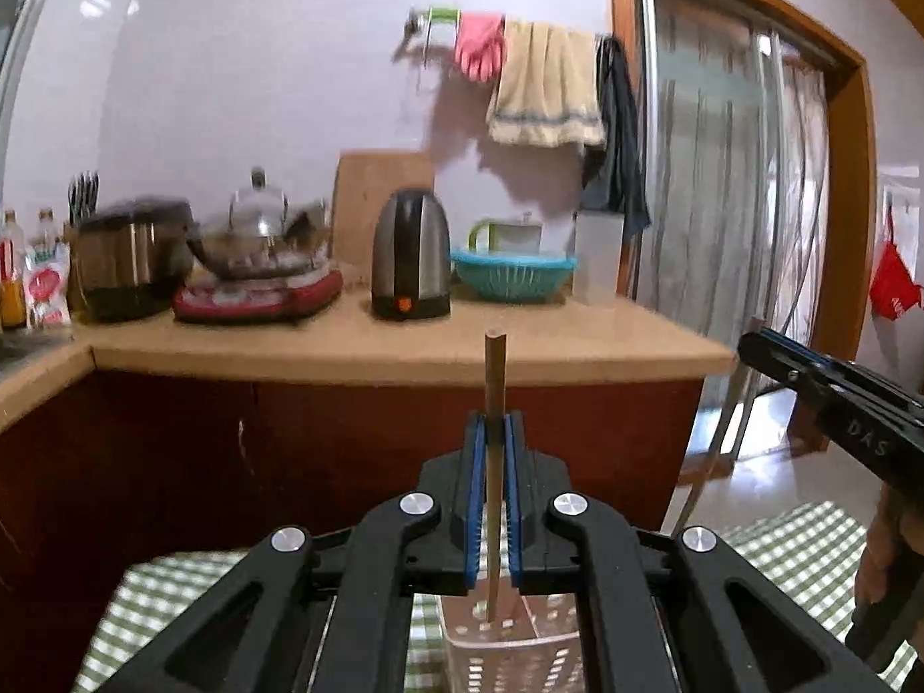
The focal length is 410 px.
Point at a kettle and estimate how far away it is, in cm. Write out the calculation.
Position in the image: (412, 240)
Endpoints: (410, 189), (410, 319)
Apparent size = 319 - 189 = 130 px
Physical size ≈ 22.0 cm
Depth = focal length × physical size / apparent size = 410 × 22.0 / 130 = 69.4 cm
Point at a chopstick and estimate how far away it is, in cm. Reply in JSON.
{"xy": [497, 354], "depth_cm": 10.9}
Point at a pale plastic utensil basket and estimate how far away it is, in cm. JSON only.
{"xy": [519, 661], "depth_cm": 19.8}
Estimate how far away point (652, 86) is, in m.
1.138
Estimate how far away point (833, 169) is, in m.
1.465
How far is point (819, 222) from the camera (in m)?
1.555
